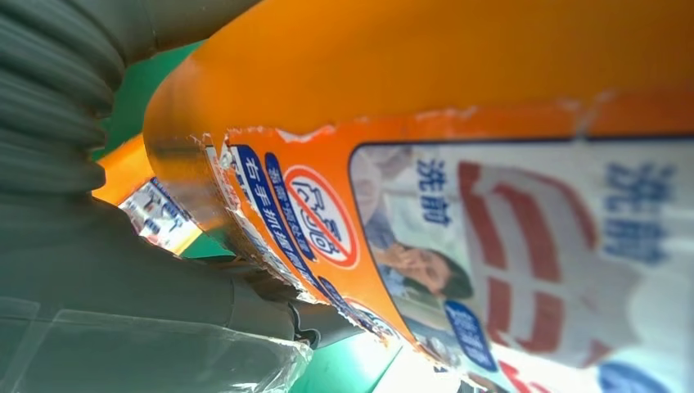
Give the depth of point x=386, y=365 relative to the camera. Report lengths in inches. Digits only.
Answer:
28.6
